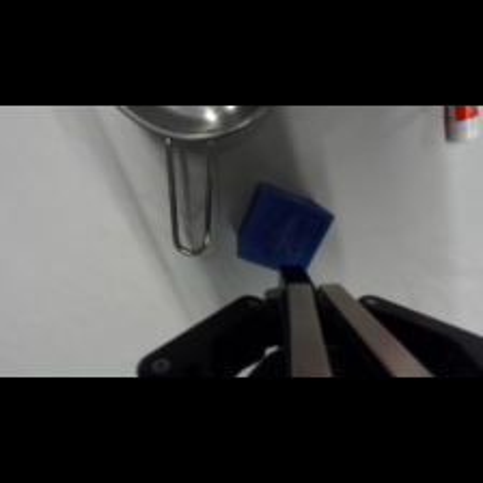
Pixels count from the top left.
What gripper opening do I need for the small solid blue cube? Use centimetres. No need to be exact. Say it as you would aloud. Six centimetres.
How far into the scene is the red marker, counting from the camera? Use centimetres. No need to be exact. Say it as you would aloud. Twenty centimetres.
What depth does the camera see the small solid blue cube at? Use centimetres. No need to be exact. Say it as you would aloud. Twenty centimetres.
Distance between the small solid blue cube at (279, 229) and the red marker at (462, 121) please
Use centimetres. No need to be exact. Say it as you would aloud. Seventeen centimetres.
